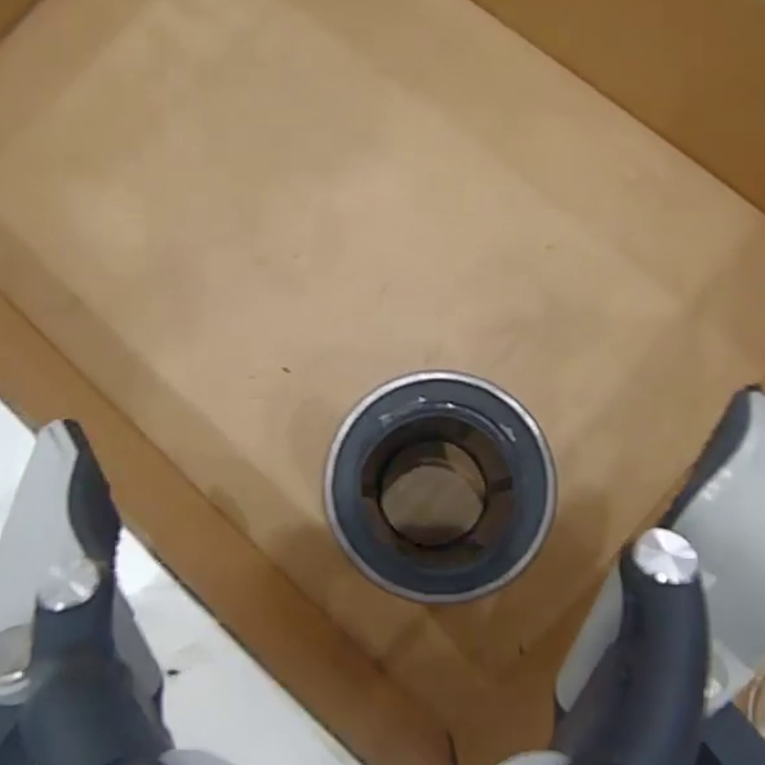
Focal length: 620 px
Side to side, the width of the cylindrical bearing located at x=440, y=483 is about 5 cm.
